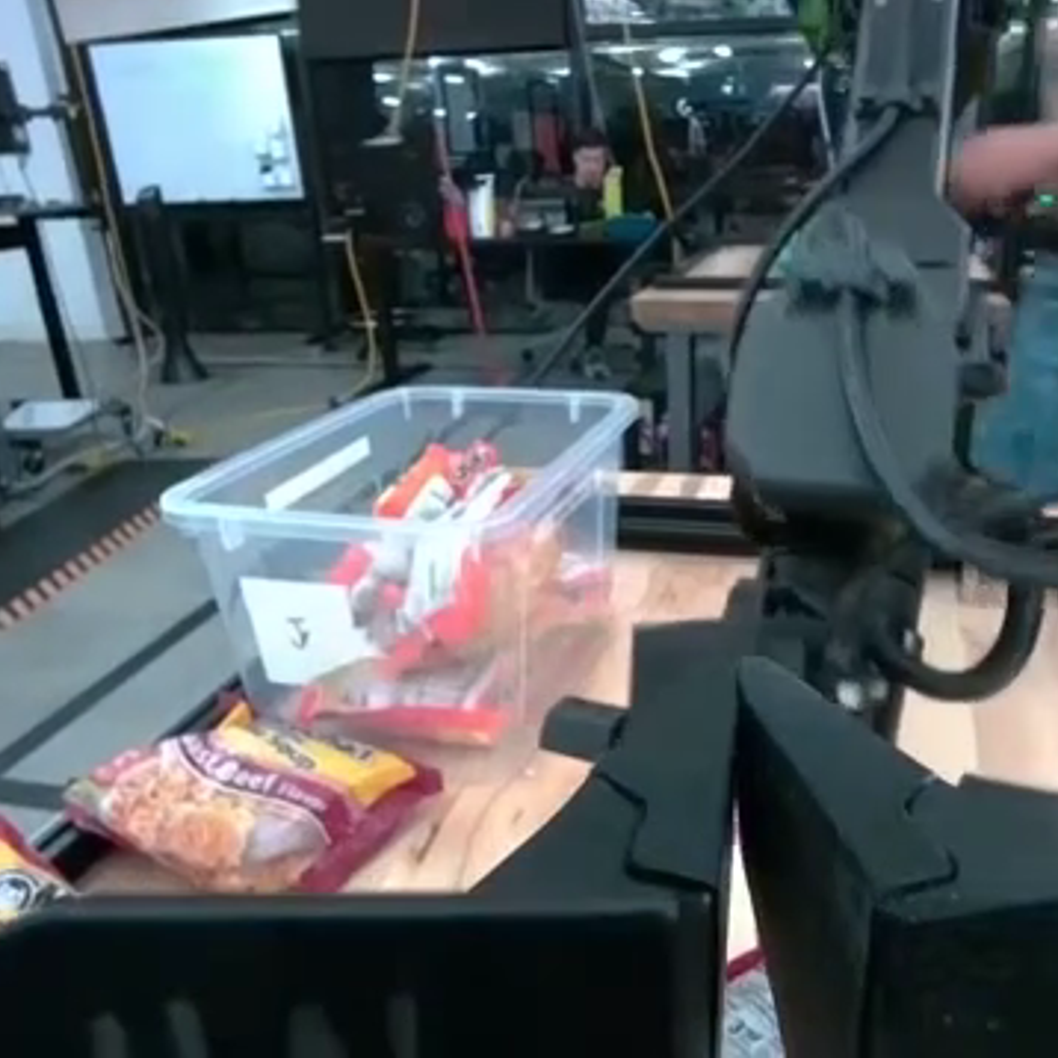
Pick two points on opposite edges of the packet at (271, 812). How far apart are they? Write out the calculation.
Actual size ~ 14.3 cm
Endpoints: (109, 761), (382, 847)
Size in the image = sqrt((382 - 109)**2 + (847 - 761)**2) = 286 px
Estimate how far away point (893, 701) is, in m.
0.332
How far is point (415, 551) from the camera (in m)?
0.463
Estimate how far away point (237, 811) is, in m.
0.433
